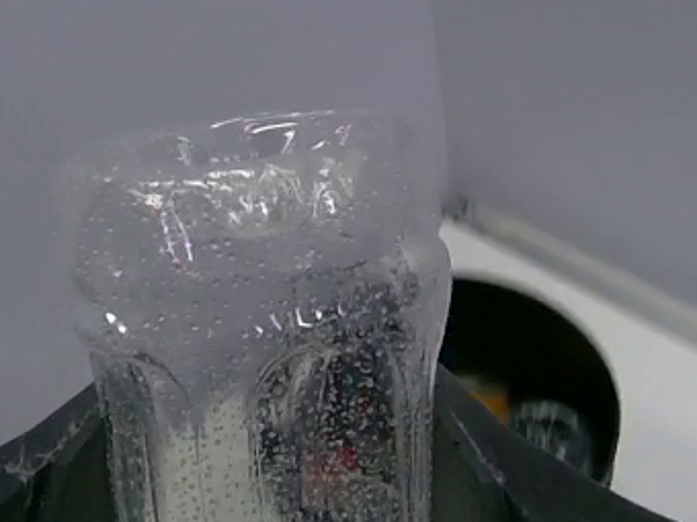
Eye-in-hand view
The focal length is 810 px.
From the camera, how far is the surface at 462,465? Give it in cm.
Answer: 10.2 cm
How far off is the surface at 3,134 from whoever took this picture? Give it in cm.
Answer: 54.7 cm
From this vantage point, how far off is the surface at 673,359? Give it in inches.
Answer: 29.5 in
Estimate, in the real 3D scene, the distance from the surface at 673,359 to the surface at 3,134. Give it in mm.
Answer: 597 mm
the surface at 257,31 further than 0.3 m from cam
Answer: Yes
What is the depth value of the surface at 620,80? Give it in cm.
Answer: 66.1 cm
